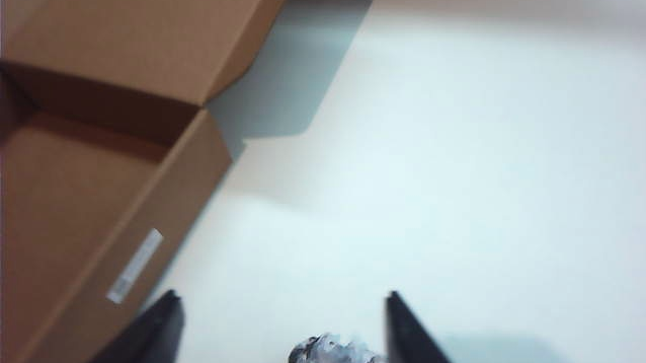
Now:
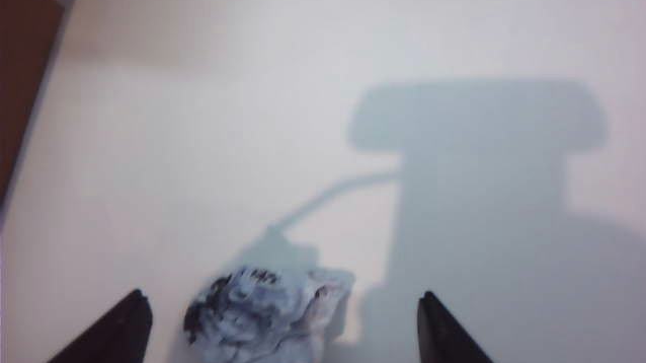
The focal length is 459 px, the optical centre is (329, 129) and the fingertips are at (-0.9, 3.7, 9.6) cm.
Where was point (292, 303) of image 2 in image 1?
[357, 358]
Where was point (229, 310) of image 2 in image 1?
[314, 359]
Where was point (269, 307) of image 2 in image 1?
[343, 358]
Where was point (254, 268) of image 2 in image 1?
[330, 339]
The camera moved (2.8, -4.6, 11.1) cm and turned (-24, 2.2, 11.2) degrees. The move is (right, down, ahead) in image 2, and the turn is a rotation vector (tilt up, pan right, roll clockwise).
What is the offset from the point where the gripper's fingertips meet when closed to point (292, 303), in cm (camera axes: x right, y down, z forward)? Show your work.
In image 1: (357, 358)
Lens distortion: small
Corrected for the turn = (357, 358) rotated by (24, -2.2, -11.2) degrees = (359, 143)
Parallax in y = 143 - 303 = -160 px
Pixels from centre = 143 - 129 = 14 px
Depth = (focal length · move down - pixels from centre · move ahead) / parallax = (459 · (-4.6) - 14 · 11.1) / (-160) = (-2111.4 - 155.4) / (-160) = -2266.8 / (-160) = 14.2 cm
Right of the camera = (x - centre x) · depth / focal length = (292 - 329) · 14.2 / 459 = -1.1 cm
Down from the camera = (y - centre y) · depth / focal length = (303 - 129) · 14.2 / 459 = 5.4 cm
Offset = (right, down, depth) - fingertips = (-1.1, 5.4, 14.2) - (-0.9, 3.7, 9.6) = (-0.2, 1.7, 4.6) cm
Between the fingers? no
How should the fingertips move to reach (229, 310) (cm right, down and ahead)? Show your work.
In image 1: (314, 359)
Lens distortion: small
Corrected for the turn = (314, 359) rotated by (24, -2.2, -11.2) degrees = (321, 151)
Parallax in y = 151 - 310 = -159 px
Pixels from centre = 151 - 129 = 22 px
Depth = (focal length · move down - pixels from centre · move ahead) / parallax = (459 · (-4.6) - 22 · 11.1) / (-159) = (-2111.4 - 244.2) / (-159) = -2355.6 / (-159) = 14.8 cm
Right of the camera = (x - centre x) · depth / focal length = (229 - 329) · 14.8 / 459 = -3.2 cm
Down from the camera = (y - centre y) · depth / focal length = (310 - 129) · 14.8 / 459 = 5.8 cm
Offset = (right, down, depth) - fingertips = (-3.2, 5.8, 14.8) - (-0.9, 3.7, 9.6) = (-2.3, 2.1, 5.2) cm
Between the fingers? no
